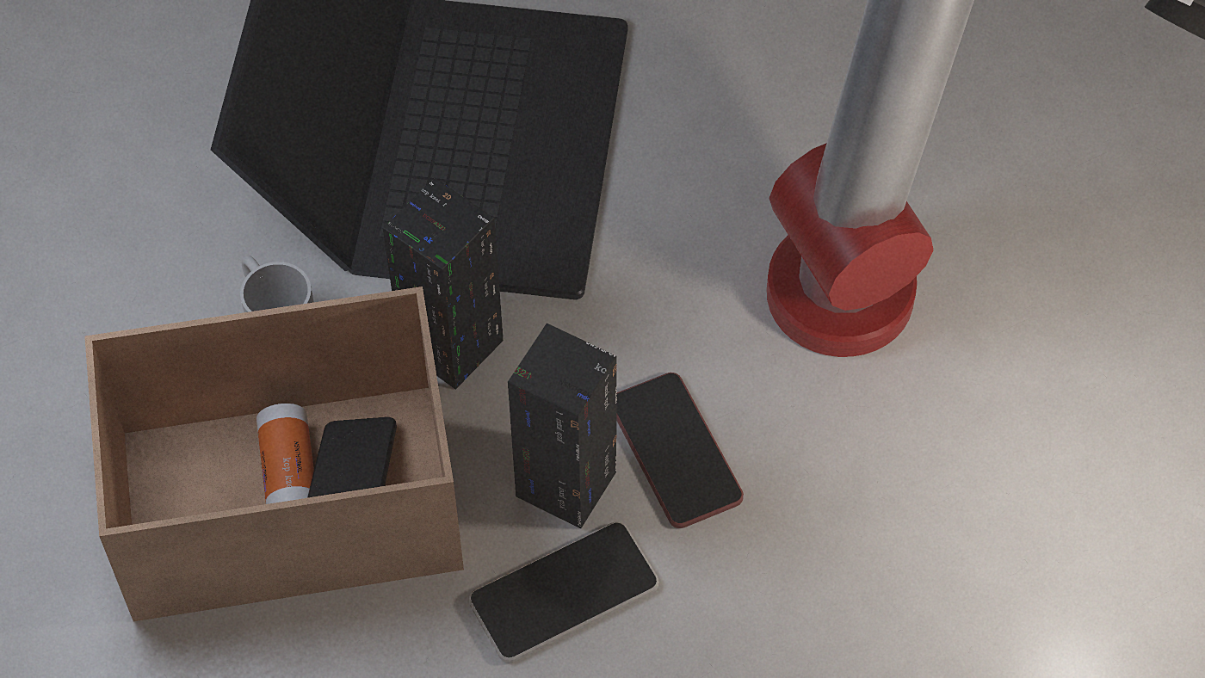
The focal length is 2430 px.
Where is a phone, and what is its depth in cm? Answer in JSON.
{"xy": [676, 451], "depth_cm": 226.1}
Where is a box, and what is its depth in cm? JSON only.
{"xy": [564, 424], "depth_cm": 207.5}
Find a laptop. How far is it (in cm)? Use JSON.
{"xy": [423, 114], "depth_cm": 246.1}
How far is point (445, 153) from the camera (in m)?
2.434
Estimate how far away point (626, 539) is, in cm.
221.4
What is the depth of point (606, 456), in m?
2.198
